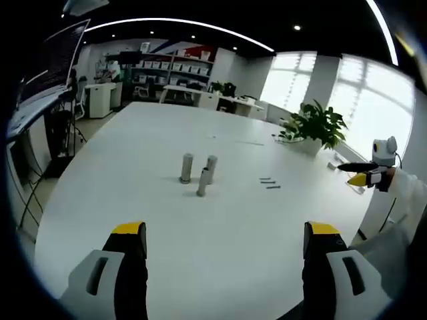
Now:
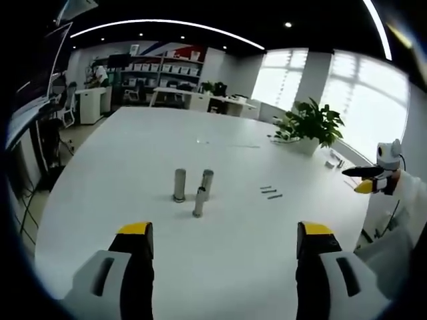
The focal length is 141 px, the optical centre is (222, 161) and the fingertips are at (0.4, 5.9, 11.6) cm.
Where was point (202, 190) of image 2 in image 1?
[206, 170]
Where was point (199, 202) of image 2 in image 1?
[203, 184]
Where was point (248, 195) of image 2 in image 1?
[249, 184]
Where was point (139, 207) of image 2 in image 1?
[146, 189]
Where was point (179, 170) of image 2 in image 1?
[186, 155]
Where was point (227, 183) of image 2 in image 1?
[230, 171]
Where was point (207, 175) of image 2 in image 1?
[211, 159]
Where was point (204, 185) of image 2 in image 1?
[208, 166]
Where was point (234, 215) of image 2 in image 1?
[234, 198]
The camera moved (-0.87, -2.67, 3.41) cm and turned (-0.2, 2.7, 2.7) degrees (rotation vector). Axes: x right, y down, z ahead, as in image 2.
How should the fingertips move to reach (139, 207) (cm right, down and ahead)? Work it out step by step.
Match in image 1: (146, 189)
Lens distortion: too large to triangulate
Depth ≈ 21.6 cm
Right of the camera ≈ -15.3 cm
Down from the camera ≈ 8.3 cm
Offset = (right, down, depth) − fingertips = (-15.3, 8.3, 21.6) − (0.4, 5.9, 11.6) = (-15.7, 2.4, 10.0) cm
Between the fingers? no
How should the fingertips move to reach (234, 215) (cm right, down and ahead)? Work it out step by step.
Match in image 1: (234, 198)
Lens distortion: too large to triangulate
Depth ≈ 26.4 cm
Right of the camera ≈ 2.3 cm
Down from the camera ≈ 10.7 cm
Offset = (right, down, depth) − fingertips = (2.3, 10.7, 26.4) − (0.4, 5.9, 11.6) = (1.9, 4.8, 14.8) cm
Between the fingers? no
